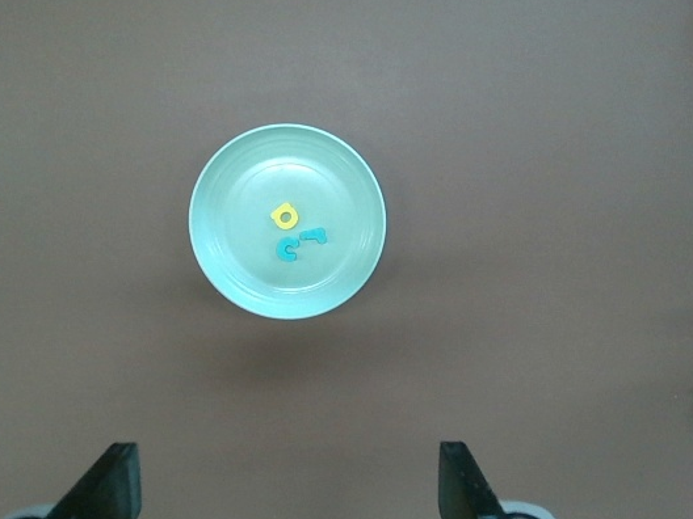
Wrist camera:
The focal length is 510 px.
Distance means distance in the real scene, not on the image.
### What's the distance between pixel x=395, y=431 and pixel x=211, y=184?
Pixel x=395, y=431 and pixel x=211, y=184 are 0.342m apart.

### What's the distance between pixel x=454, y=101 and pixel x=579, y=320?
Pixel x=454, y=101 and pixel x=579, y=320 are 0.276m apart.

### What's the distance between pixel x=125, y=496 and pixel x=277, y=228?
Pixel x=125, y=496 and pixel x=277, y=228 are 0.404m apart.

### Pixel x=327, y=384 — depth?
From the viewpoint of this photo, pixel x=327, y=384 is 0.567m away.

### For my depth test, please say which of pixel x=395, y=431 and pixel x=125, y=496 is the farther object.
Given pixel x=395, y=431 and pixel x=125, y=496, the farther one from the lens is pixel x=395, y=431.

